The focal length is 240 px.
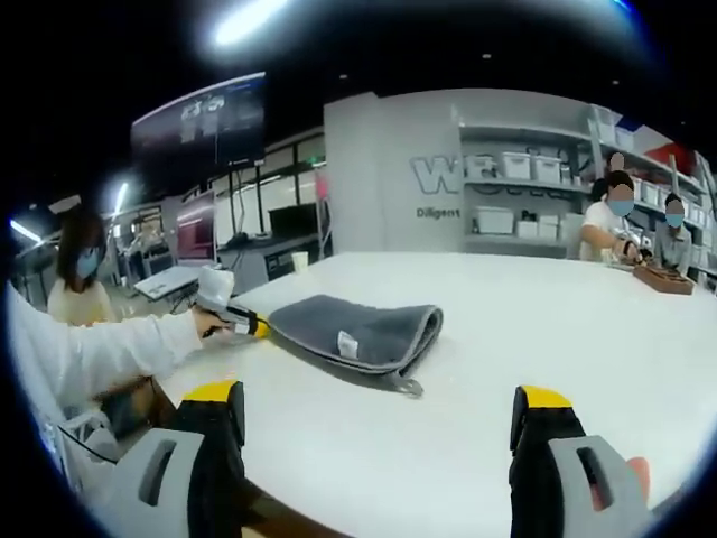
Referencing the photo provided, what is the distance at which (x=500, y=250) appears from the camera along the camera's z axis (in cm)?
241.4

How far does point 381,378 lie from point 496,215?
91.94 inches

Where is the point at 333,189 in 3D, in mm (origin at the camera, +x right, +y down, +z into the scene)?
(-504, -1167, 2902)

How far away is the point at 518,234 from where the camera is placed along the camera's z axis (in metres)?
2.122

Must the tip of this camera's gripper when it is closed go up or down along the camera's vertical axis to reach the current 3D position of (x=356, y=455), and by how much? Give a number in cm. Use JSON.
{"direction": "down", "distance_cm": 13.5}

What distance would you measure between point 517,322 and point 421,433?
0.351m

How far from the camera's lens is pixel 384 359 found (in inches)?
13.05

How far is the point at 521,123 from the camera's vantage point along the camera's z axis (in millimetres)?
1957

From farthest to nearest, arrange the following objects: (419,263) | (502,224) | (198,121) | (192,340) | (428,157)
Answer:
(428,157)
(502,224)
(419,263)
(198,121)
(192,340)

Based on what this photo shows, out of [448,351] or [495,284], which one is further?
[495,284]

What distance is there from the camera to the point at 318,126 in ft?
10.290

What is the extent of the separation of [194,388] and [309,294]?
478 millimetres

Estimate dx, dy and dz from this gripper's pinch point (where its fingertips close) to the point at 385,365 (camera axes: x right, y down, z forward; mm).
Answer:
(8, 66, 190)

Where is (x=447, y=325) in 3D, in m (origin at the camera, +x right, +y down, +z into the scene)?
(0.160, 0.097, 0.478)

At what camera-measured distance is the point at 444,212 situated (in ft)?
8.815

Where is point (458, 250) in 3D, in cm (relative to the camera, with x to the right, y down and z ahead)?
(105.9, -35.7, 275.0)

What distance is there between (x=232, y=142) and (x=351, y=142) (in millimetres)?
2481

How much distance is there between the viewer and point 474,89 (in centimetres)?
202.6

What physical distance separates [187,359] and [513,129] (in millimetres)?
2723

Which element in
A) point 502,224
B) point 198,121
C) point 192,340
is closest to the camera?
point 192,340

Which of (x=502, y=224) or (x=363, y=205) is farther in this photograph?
(x=363, y=205)

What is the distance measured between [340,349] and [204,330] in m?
0.264

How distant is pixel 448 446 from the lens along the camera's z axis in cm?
20.3

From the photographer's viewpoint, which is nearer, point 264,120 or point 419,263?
point 264,120

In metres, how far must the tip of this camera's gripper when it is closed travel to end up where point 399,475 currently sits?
0.149

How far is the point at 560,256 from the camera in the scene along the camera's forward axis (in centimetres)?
211.2

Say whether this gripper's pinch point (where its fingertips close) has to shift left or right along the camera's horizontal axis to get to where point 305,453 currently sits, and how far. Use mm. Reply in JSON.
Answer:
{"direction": "left", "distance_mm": 86}
